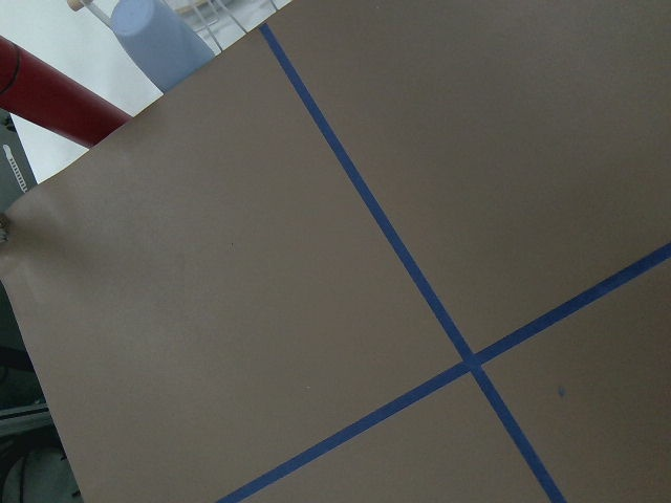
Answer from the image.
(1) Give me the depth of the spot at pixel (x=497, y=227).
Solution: 16.6 inches
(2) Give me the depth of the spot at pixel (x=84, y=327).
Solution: 20.3 inches
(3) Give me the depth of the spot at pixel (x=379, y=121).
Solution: 18.3 inches
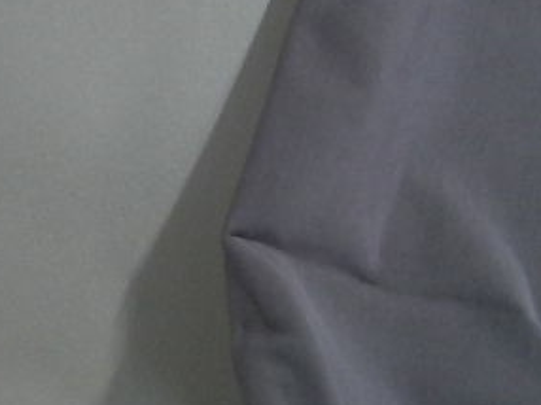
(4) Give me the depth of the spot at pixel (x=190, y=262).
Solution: 8.9 inches
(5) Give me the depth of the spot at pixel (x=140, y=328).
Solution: 8.7 inches
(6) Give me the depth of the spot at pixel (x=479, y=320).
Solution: 9.3 inches
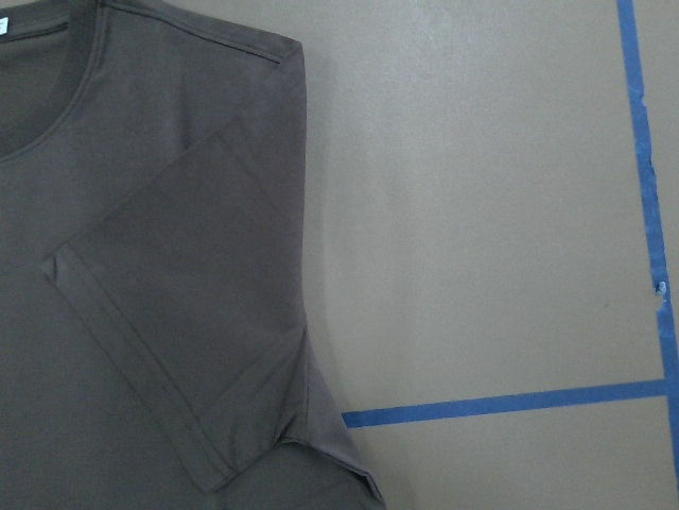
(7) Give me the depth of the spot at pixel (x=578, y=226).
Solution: 11.8 inches
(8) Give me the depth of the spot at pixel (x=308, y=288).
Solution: 11.9 inches
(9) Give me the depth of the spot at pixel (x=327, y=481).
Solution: 11.6 inches
